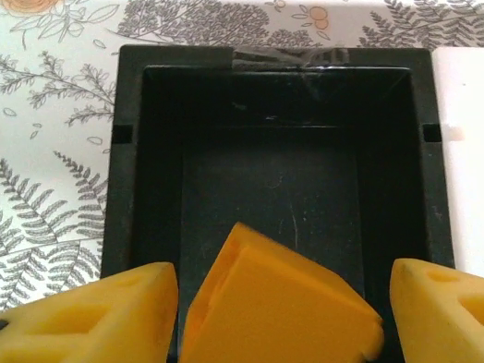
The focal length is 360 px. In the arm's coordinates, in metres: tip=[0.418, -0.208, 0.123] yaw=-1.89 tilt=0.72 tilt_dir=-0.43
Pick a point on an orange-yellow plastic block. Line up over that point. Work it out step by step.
Orange-yellow plastic block: at (268, 307)
Going straight down, the gripper lands at: (283, 277)
Offset right in the image ≈ -0.004 m
Offset up in the image ≈ -0.007 m
Image right, in the arm's axes = (cos(yaw), sin(yaw)) = (cos(-1.89), sin(-1.89)) = (-0.314, -0.949)
Image up, in the arm's axes = (-sin(yaw), cos(yaw)) = (0.949, -0.314)
Move = offset right × image right + offset up × image up = -0.004 × (-0.314, -0.949) + (-0.007) × (0.949, -0.314) = (-0.005, 0.006) m
New position = tip + move = (0.418, -0.208) + (-0.005, 0.006) = (0.413, -0.202) m
Distance to move = √((-0.005)² + 0.006²) = 0.008 m
Lined up already (within 0.02 m)? 0.008 < 0.02, so yes
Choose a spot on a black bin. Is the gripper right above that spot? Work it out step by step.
Black bin: at (311, 147)
Going straight down, the gripper lands at: (283, 277)
Offset right in the image ≈ 0.027 m
Offset up in the image ≈ 0.062 m
Image right, in the arm's axes = (cos(yaw), sin(yaw)) = (cos(-1.89), sin(-1.89)) = (-0.314, -0.949)
Image up, in the arm's axes = (-sin(yaw), cos(yaw)) = (0.949, -0.314)
Move = offset right × image right + offset up × image up = 0.027 × (-0.314, -0.949) + 0.062 × (0.949, -0.314) = (0.050, -0.045) m
New position = tip + move = (0.418, -0.208) + (0.050, -0.045) = (0.468, -0.253) m
Distance to move = √(0.050² + (-0.045)²) = 0.067 m
Lined up (within 0.02 m)? 0.067 ≥ 0.02, so no
